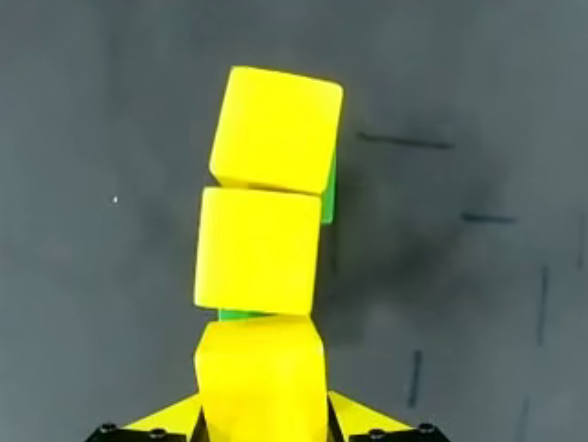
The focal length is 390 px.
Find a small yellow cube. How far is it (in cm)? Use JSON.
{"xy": [260, 366], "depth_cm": 8.5}
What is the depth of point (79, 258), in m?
0.181
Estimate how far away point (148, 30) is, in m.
0.177
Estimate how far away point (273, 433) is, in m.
0.087
